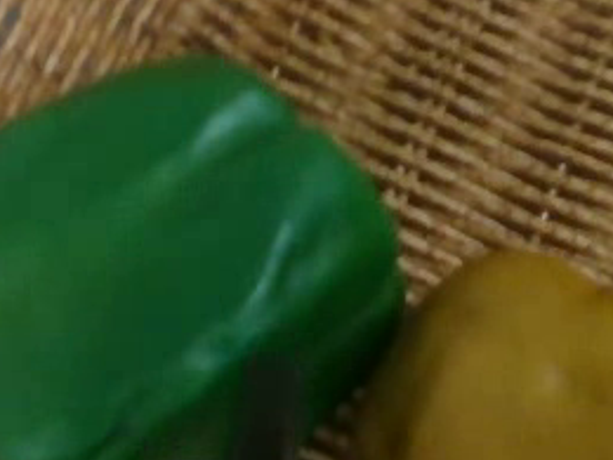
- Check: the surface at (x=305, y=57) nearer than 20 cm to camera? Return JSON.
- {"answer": false}
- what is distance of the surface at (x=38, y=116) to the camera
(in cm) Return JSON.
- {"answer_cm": 23.7}
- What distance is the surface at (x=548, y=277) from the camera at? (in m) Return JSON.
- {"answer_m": 0.233}
